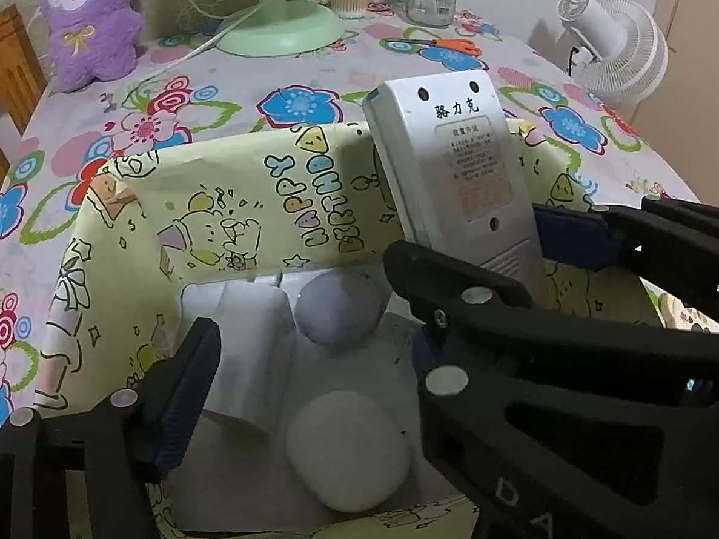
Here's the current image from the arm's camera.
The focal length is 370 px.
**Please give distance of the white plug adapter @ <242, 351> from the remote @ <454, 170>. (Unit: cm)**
9.8 centimetres

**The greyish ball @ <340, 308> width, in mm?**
43 millimetres

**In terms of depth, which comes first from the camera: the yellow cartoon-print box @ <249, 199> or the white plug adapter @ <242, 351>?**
the white plug adapter

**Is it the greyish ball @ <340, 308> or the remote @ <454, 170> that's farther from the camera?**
the greyish ball

